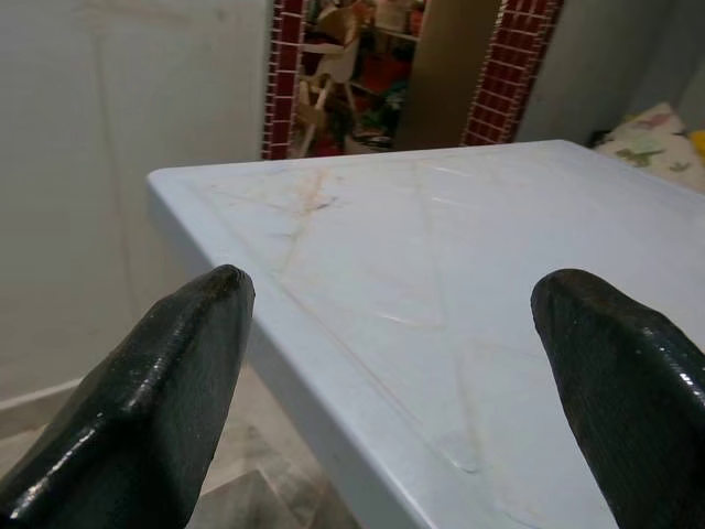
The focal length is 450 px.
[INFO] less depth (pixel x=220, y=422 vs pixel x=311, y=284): pixel x=220, y=422
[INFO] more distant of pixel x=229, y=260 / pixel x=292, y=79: pixel x=292, y=79
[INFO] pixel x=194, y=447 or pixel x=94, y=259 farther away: pixel x=94, y=259
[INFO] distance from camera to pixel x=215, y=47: 85.1 centimeters
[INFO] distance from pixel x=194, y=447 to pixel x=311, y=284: 23.1 centimeters
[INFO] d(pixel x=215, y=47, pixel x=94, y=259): 47.9 centimeters
